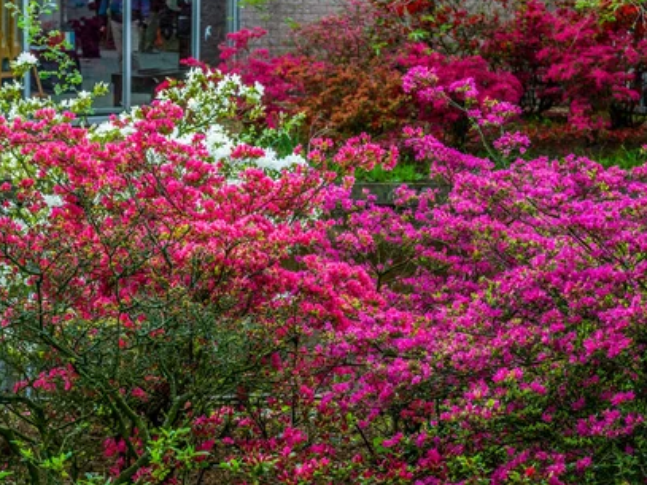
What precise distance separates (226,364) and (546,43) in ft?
35.5

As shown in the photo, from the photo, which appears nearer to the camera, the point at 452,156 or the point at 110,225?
the point at 110,225

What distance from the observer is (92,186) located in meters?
5.85

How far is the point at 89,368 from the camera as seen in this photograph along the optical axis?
4659mm

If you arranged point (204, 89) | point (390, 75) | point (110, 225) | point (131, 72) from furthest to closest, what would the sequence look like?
point (131, 72) > point (390, 75) > point (204, 89) > point (110, 225)

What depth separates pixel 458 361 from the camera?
5.20 meters

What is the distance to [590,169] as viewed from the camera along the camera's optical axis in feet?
23.2

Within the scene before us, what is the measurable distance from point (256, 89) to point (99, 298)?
456 centimetres

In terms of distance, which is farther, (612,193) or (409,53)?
(409,53)

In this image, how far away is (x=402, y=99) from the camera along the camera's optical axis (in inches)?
541

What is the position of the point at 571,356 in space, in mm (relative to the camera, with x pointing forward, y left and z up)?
(5019, -949, -438)

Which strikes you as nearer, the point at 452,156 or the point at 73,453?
the point at 73,453

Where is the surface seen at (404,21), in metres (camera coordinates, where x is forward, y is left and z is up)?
(15.79, -0.97, 2.64)

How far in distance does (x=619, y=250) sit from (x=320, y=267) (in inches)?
49.2

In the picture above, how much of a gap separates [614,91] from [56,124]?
887 centimetres

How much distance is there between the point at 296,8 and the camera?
802 inches

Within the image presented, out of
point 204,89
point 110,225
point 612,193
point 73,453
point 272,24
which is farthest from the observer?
point 272,24

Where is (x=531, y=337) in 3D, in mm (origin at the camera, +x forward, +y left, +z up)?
(5188, -823, -377)

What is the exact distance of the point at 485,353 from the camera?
17.0 feet

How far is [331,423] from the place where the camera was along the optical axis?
5.60 meters

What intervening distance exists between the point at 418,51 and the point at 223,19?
5294mm

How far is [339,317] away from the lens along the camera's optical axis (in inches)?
218

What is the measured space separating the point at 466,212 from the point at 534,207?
0.67 m
